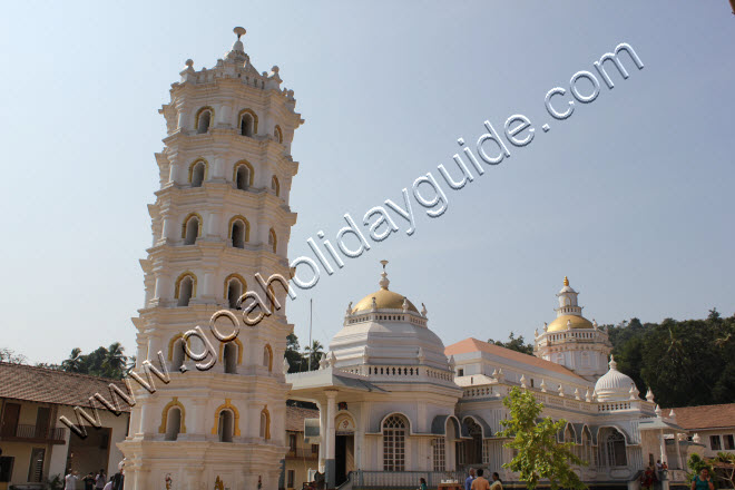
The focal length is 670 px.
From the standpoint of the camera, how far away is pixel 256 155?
27.8 meters

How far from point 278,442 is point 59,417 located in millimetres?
16825

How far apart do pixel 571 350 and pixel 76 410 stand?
136 ft

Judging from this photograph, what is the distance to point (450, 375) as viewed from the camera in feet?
116

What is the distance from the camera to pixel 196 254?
1007 inches

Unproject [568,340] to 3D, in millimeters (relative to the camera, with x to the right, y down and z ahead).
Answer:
(18095, 8571, 60000)

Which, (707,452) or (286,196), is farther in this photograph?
(707,452)

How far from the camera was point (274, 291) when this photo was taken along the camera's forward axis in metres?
26.8

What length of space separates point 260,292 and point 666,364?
54293 millimetres

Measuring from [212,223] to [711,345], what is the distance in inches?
2323

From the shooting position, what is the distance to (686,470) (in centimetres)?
4159

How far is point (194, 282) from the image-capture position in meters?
25.5

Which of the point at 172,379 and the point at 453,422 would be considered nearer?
the point at 172,379

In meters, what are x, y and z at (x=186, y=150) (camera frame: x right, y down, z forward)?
(-7.51, -3.91, 27.67)

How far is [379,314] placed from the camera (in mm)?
35500

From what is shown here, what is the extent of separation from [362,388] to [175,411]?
8.82 metres

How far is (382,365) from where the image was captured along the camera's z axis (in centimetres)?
3288

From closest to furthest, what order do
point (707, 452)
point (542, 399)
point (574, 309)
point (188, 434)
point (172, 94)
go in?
point (188, 434) < point (172, 94) < point (542, 399) < point (707, 452) < point (574, 309)

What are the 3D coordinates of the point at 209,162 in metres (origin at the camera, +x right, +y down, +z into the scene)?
(-6.42, -3.38, 27.17)

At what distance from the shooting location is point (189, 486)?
73.9 ft

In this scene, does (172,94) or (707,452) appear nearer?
(172,94)

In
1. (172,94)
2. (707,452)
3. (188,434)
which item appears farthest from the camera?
(707,452)

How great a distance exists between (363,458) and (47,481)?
17.0 metres
